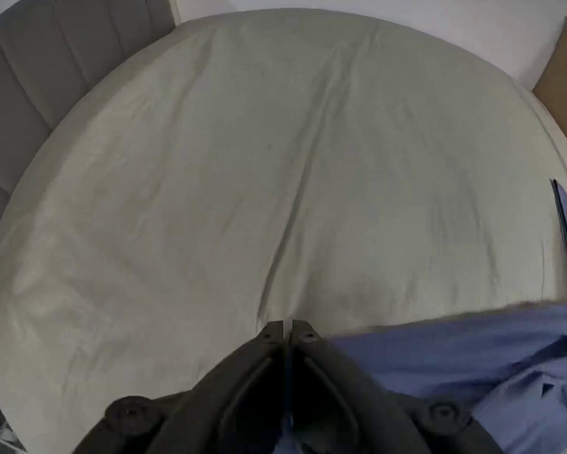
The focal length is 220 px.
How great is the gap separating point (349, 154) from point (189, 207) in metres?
0.13

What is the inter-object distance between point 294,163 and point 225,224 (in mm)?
71

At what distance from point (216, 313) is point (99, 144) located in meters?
0.26

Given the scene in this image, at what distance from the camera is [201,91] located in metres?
0.23

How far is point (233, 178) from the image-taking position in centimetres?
16.5

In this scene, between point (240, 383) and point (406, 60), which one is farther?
point (406, 60)

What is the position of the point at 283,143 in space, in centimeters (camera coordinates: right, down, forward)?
(0.0, -7.0, 18.0)

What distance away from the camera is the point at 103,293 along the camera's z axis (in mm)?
129

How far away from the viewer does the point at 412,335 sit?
113mm

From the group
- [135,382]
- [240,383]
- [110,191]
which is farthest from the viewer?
[110,191]

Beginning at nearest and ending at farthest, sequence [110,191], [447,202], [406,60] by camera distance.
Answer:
[447,202] < [110,191] < [406,60]

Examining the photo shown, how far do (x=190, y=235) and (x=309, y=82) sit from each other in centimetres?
21.6

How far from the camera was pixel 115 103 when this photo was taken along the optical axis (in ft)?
0.84

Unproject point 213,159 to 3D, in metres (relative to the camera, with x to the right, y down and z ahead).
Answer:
(-0.059, -0.057, 0.176)

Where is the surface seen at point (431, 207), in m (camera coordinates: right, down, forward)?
(0.114, -0.016, 0.148)

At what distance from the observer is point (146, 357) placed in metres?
0.11

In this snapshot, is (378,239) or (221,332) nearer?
(221,332)

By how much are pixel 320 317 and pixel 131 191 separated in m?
0.18

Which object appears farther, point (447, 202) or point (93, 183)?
point (93, 183)

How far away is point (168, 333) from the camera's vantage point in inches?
4.64

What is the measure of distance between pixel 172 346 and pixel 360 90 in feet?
0.99

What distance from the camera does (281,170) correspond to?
167 mm

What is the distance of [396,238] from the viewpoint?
13.8 centimetres
